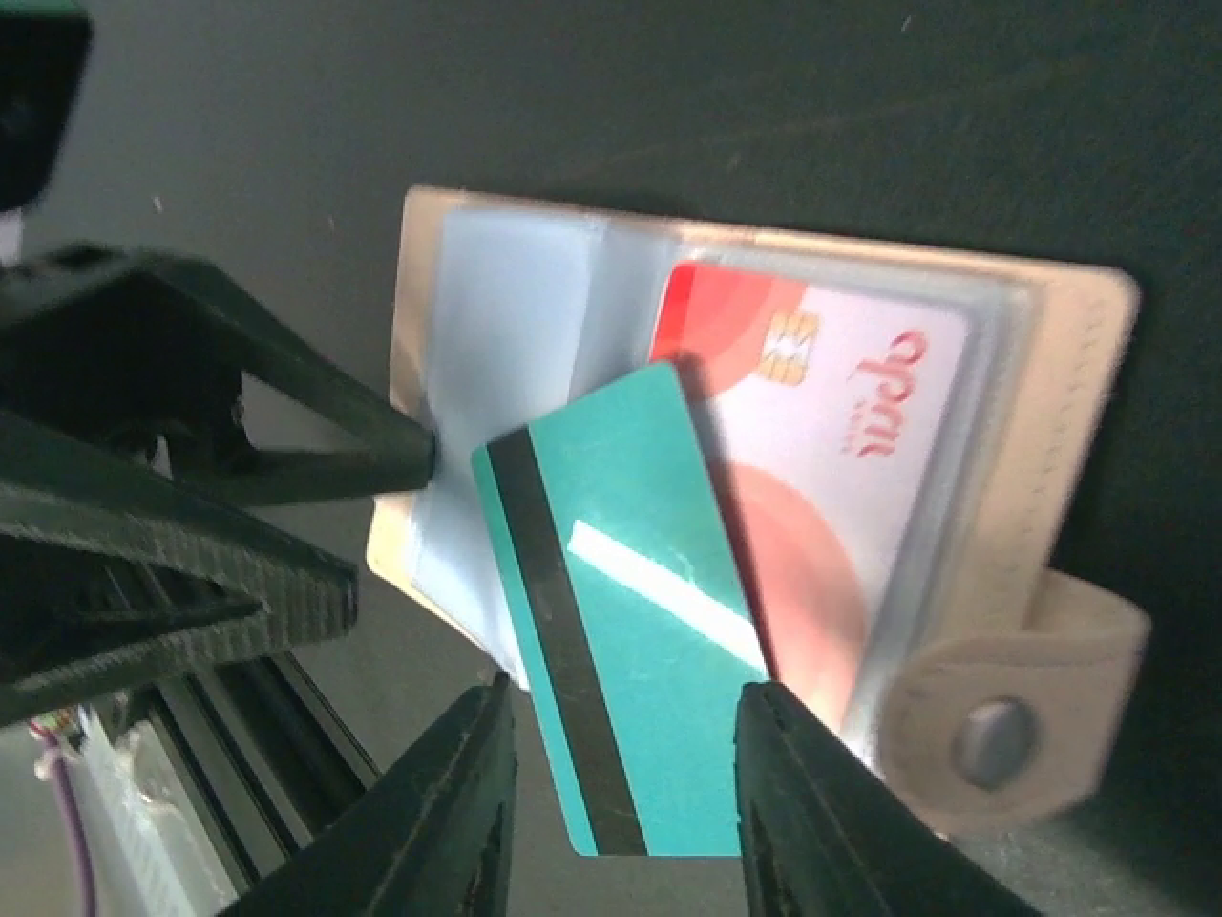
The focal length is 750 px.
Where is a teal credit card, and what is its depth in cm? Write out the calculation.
Position in the image: (634, 629)
Endpoints: (574, 404), (695, 854)
Span in pixels = sqrt((695 - 574)^2 + (854 - 404)^2) = 466 px
Physical span: about 8.5 cm
Distance from the camera = focal length * physical span / span in pixels = 750 * 8.5 / 466 = 13.7 cm
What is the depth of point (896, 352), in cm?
11.3
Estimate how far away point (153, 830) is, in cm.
31.7
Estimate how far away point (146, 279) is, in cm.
17.1
